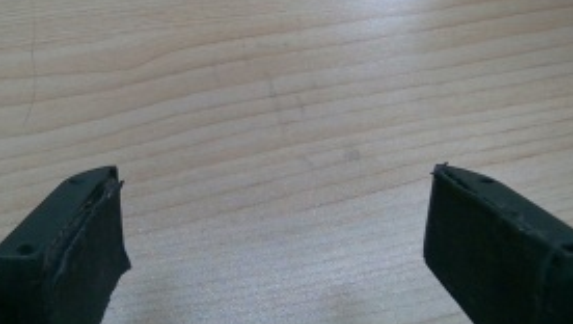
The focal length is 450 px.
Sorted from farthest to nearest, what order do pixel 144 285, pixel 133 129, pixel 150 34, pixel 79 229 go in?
pixel 150 34, pixel 133 129, pixel 144 285, pixel 79 229

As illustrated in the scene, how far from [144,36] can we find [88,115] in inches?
1.69

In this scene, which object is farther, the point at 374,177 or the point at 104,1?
the point at 104,1

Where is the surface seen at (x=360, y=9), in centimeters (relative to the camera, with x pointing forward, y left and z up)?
(20.0, -3.1, 6.6)

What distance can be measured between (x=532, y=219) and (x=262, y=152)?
0.303ft

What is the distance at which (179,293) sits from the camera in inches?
5.08

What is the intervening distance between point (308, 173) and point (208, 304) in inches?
2.15

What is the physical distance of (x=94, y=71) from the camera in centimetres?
16.5

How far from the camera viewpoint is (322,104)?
6.73 inches

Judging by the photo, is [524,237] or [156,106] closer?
[524,237]

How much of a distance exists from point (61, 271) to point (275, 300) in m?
0.078

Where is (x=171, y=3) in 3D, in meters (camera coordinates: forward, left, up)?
(0.189, 0.050, 0.068)

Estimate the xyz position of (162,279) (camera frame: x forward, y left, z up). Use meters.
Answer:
(0.130, 0.037, -0.035)

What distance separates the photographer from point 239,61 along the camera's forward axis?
17.7 centimetres

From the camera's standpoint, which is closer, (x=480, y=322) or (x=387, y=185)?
(x=480, y=322)

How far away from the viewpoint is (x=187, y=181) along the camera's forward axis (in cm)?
14.7

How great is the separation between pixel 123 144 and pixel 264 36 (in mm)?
74

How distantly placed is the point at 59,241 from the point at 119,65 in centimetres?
11.8

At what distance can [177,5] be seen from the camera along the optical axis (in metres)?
0.189

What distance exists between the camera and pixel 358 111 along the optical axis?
0.171m

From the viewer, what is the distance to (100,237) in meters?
0.081

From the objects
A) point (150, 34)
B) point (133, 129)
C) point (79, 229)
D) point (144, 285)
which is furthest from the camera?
point (150, 34)

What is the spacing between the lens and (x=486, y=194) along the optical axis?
89mm
